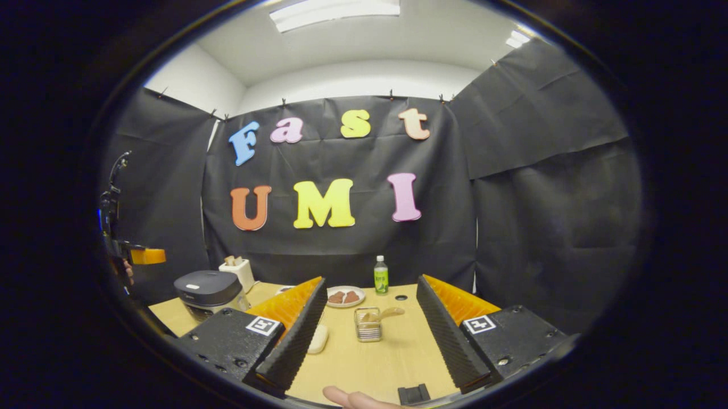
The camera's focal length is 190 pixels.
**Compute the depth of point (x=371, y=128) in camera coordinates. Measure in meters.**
Somewhere near 1.014 meters.

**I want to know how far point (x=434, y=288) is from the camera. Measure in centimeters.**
Close to 11.6 centimeters.

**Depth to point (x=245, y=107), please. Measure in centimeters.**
About 127.1 centimeters from the camera.

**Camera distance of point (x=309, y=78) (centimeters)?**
That's 131.6 centimeters.

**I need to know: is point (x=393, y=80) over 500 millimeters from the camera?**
yes

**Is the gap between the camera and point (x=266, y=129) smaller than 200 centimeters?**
yes

